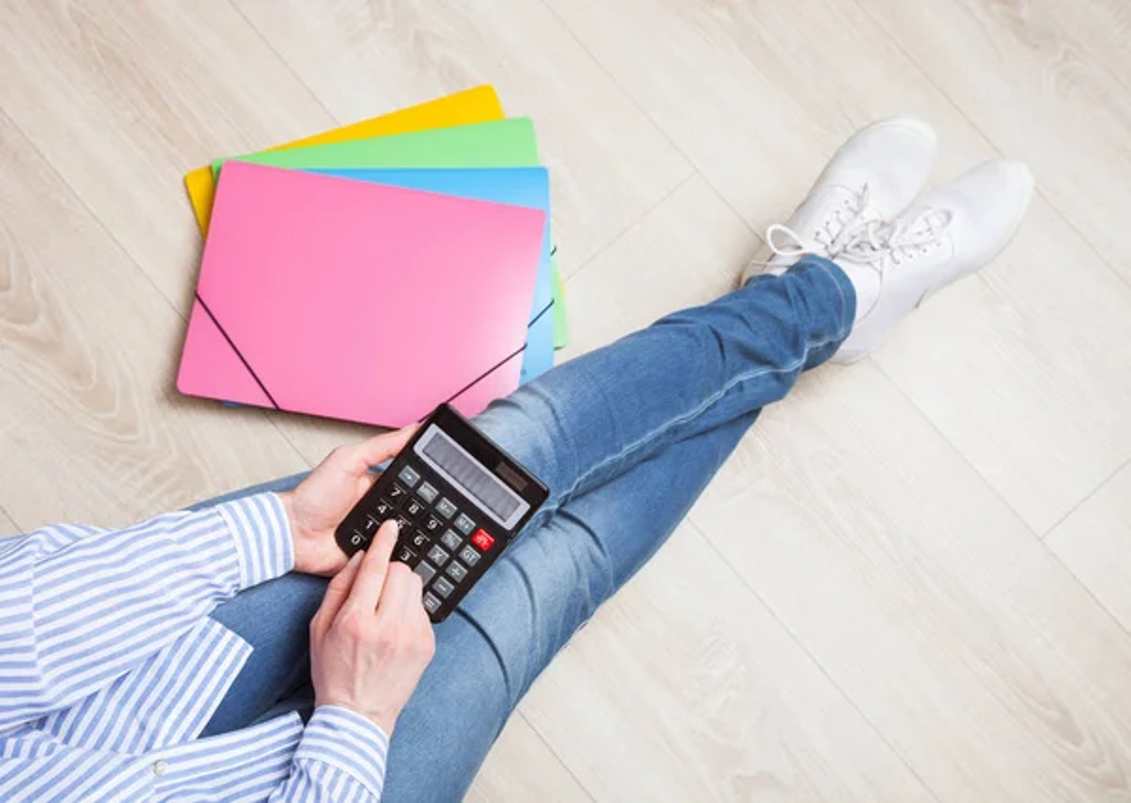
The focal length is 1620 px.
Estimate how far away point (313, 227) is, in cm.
152.4
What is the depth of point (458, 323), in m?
1.520
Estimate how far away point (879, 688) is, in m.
1.548
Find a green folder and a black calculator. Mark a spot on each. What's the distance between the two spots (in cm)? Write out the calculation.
Green folder: at (428, 155), depth ≈ 156.3 cm
Black calculator: at (447, 508), depth ≈ 126.0 cm
Gap across the image ≈ 32.2 cm
Depth gap = 156.3 − 126.0 = 30.3 cm
Distance = √(gap across the image² + depth gap²) = √(32.2² + 30.3²) = 44.2 cm
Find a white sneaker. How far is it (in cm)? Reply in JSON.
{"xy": [930, 247], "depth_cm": 154.5}
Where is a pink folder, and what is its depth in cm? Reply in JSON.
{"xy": [359, 298], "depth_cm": 151.7}
